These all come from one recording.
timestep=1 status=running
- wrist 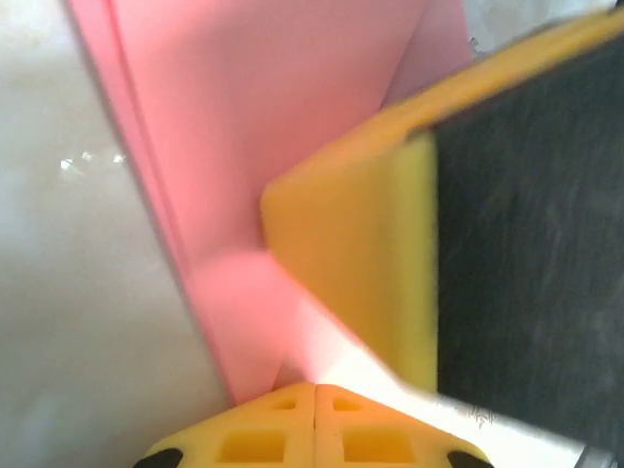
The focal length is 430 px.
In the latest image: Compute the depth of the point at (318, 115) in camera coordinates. Roughly 0.09 m from the viewpoint.
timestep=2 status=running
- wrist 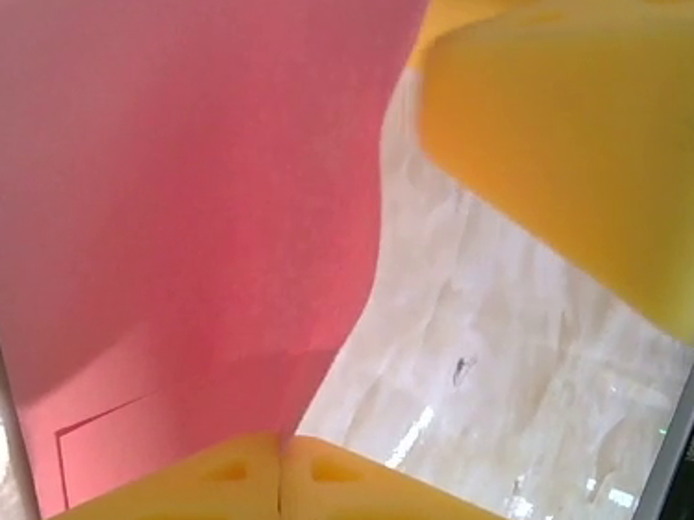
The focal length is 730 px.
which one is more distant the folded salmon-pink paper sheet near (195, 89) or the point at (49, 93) the folded salmon-pink paper sheet near (195, 89)
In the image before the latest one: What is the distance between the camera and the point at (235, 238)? The point at (235, 238) sits about 0.08 m away.
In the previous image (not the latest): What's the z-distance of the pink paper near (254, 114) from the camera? Estimated at 0.08 m.
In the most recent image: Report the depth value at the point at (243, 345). I'd estimate 0.14 m.
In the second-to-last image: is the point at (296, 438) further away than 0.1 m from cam No
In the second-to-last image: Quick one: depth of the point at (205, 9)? 0.07 m or so.
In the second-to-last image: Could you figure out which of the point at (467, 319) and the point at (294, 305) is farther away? It's the point at (294, 305).
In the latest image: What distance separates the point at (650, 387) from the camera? Somewhere near 0.39 m.
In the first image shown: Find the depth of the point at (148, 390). It's roughly 0.07 m from the lens.
